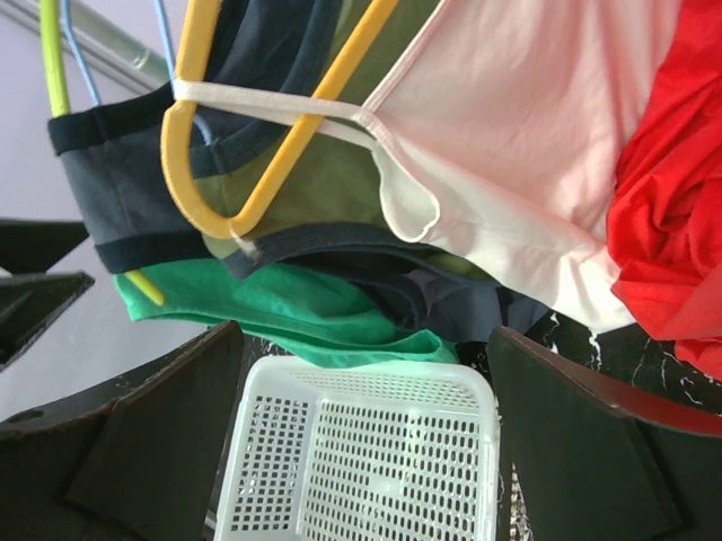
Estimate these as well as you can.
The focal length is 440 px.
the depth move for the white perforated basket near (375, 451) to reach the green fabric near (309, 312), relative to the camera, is closer
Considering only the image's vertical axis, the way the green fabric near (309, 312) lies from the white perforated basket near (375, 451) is up.
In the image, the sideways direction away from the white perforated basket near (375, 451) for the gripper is left.
